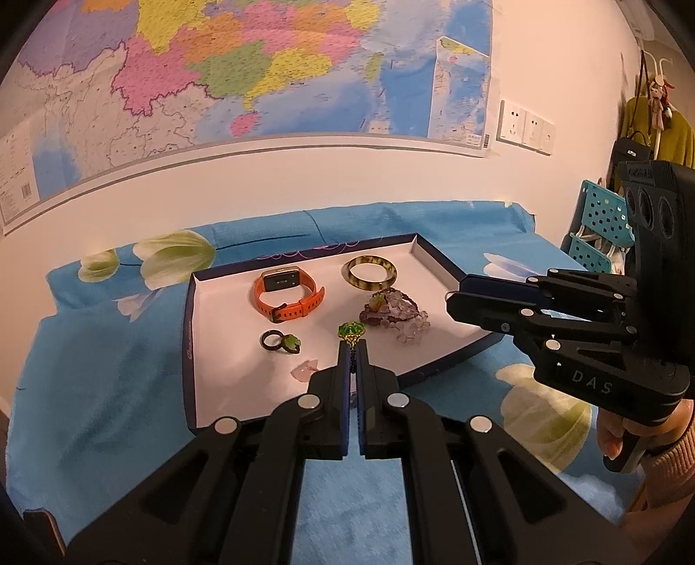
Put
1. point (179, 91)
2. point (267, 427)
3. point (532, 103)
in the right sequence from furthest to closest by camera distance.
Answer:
point (532, 103) → point (179, 91) → point (267, 427)

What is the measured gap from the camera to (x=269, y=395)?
0.622ft

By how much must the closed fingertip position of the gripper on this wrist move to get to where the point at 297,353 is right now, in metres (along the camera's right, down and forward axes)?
(-0.045, 0.029, 0.094)

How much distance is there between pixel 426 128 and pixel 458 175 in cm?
11.9

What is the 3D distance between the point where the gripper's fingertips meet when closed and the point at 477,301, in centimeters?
7.4

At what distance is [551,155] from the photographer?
0.497 metres

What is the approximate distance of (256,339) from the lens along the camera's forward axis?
9.21 inches

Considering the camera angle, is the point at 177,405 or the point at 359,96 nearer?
the point at 177,405

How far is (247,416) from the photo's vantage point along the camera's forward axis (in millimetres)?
173

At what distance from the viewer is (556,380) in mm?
83

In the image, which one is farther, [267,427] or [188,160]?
[188,160]

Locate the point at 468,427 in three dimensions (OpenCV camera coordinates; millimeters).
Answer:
(35, 43, 64)

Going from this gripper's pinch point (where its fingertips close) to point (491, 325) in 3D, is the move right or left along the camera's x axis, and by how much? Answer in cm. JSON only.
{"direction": "right", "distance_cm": 7.5}

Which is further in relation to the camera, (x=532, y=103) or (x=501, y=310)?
(x=532, y=103)

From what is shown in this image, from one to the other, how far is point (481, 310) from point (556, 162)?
71.9cm

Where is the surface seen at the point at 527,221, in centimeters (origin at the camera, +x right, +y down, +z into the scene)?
(45.0, -14.9, 55.6)

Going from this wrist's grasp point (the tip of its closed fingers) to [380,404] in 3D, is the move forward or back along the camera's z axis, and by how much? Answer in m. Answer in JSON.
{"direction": "back", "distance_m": 0.050}

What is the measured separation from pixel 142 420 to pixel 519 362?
1.160 ft

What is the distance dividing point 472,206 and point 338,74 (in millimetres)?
344

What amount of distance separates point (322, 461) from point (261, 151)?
0.340m

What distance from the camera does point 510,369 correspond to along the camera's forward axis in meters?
0.219

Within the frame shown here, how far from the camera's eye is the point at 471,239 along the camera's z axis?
0.432 metres

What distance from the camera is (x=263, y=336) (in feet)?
0.768

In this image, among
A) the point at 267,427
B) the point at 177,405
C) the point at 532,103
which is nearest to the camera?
the point at 267,427

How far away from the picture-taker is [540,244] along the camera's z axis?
1.487 ft

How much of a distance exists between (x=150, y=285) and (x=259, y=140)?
25.2cm

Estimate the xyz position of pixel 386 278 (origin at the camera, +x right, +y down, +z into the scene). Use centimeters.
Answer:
(4.4, -0.2, 31.7)
